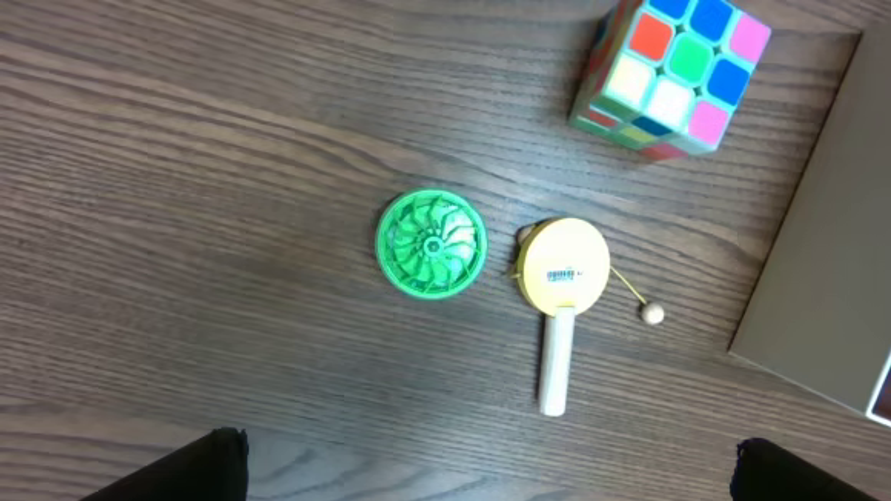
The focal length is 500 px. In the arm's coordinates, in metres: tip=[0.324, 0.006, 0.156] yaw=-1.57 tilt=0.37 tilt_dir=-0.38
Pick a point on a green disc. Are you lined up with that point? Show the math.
Green disc: at (432, 238)
Where the gripper would land: (446, 307)
Gap right in the image ~ -0.007 m
Gap up in the image ~ 0.036 m
Image right, in the arm's axes = (cos(yaw), sin(yaw)) = (cos(-1.57), sin(-1.57)) = (0.001, -1.000)
Image up, in the arm's axes = (-sin(yaw), cos(yaw)) = (1.000, 0.001)
Move = gap right * image right + gap up * image up = -0.007 * (0.001, -1.000) + 0.036 * (1.000, 0.001) = (0.036, 0.007) m
New position = tip + move = (0.324, 0.006) + (0.036, 0.007) = (0.360, 0.013) m
Distance to move = sqrt(0.036**2 + 0.007**2) = 0.037 m
Lined up (within 0.02 m)? 0.037 >= 0.02, so no
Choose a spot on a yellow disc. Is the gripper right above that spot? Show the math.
Yellow disc: at (564, 258)
Where the gripper would land: (446, 307)
Gap right in the image ~ 0.058 m
Gap up in the image ~ 0.026 m
Image right, in the arm's axes = (cos(yaw), sin(yaw)) = (cos(-1.57), sin(-1.57)) = (0.001, -1.000)
Image up, in the arm's axes = (-sin(yaw), cos(yaw)) = (1.000, 0.001)
Move = gap right * image right + gap up * image up = 0.058 * (0.001, -1.000) + 0.026 * (1.000, 0.001) = (0.026, -0.058) m
New position = tip + move = (0.324, 0.006) + (0.026, -0.058) = (0.350, -0.052) m
Distance to move = sqrt(0.026**2 + (-0.058)**2) = 0.064 m
Lined up (within 0.02 m)? 0.064 >= 0.02, so no
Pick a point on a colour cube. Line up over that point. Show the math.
Colour cube: at (678, 51)
Where the gripper would land: (446, 307)
Gap right in the image ~ 0.091 m
Gap up in the image ~ 0.114 m
Image right, in the arm's axes = (cos(yaw), sin(yaw)) = (cos(-1.57), sin(-1.57)) = (0.001, -1.000)
Image up, in the arm's axes = (-sin(yaw), cos(yaw)) = (1.000, 0.001)
Move = gap right * image right + gap up * image up = 0.091 * (0.001, -1.000) + 0.114 * (1.000, 0.001) = (0.114, -0.091) m
New position = tip + move = (0.324, 0.006) + (0.114, -0.091) = (0.438, -0.085) m
Distance to move = sqrt(0.114**2 + (-0.091)**2) = 0.146 m
Lined up to begin with (within 0.02 m)? 0.146 >= 0.02, so no
